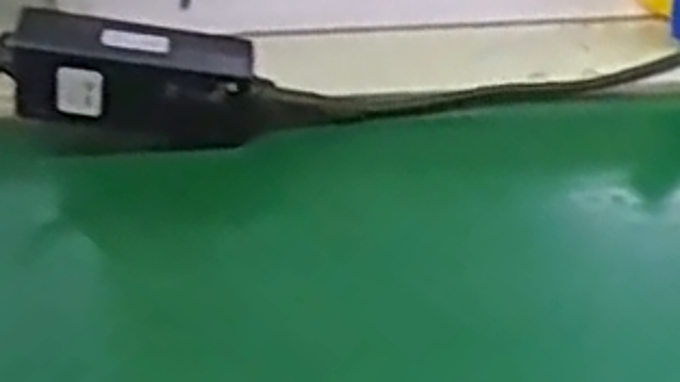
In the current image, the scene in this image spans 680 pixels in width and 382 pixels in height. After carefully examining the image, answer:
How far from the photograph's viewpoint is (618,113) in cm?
67.1

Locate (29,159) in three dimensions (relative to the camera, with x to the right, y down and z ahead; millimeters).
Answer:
(-160, -16, 657)

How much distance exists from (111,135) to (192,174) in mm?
48

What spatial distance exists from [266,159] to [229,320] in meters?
0.120

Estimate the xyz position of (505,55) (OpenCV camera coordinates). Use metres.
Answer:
(0.090, -0.073, 0.671)

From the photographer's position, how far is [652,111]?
26.39 inches

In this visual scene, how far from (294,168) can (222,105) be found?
7.4cm

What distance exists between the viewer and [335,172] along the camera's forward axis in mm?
696

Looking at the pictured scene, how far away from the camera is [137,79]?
0.620 m

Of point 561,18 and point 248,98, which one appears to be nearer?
point 248,98

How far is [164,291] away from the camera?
2.384 feet

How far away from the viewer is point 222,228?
705 millimetres

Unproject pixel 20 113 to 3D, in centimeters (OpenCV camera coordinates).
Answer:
(-16.0, -3.8, 64.0)

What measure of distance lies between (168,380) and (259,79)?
0.220 metres

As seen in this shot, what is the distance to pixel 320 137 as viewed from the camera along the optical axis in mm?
672

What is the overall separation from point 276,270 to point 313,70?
5.37 inches

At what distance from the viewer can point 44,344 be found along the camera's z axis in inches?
28.57

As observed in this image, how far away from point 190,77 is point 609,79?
0.216 m

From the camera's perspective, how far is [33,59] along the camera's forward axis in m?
0.614
